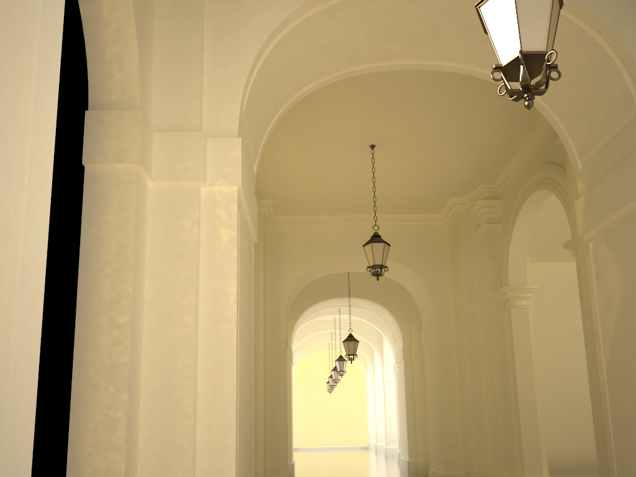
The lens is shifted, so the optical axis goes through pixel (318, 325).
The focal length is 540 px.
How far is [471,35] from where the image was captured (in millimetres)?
5688

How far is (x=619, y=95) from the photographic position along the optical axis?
5.09 metres

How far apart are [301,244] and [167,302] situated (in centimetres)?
929

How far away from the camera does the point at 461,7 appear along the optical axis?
210 inches

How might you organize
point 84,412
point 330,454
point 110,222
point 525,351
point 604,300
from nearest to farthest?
point 84,412 → point 110,222 → point 604,300 → point 525,351 → point 330,454

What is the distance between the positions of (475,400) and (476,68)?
7315 millimetres

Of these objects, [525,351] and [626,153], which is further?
[525,351]

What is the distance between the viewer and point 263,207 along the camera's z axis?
1228 cm

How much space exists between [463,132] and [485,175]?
1939 mm

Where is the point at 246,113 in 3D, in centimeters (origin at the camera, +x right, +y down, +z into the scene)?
(-65, -193, 496)

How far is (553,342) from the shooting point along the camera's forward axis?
57.6 ft

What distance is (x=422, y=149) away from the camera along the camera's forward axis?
10.1m

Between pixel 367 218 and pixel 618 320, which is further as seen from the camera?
pixel 367 218

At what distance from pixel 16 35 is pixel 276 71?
4652 millimetres

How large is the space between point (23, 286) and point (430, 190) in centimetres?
1164

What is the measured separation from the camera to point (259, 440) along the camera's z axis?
11.5 m

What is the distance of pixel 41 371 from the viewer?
3.39m

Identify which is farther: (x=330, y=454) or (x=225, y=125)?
(x=330, y=454)

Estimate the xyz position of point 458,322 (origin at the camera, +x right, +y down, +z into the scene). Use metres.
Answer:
(3.26, -0.08, 12.59)

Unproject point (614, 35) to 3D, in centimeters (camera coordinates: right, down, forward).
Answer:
(264, -258, 484)

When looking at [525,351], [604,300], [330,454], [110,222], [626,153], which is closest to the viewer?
[110,222]

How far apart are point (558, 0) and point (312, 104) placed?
6000mm

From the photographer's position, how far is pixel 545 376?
1735 centimetres
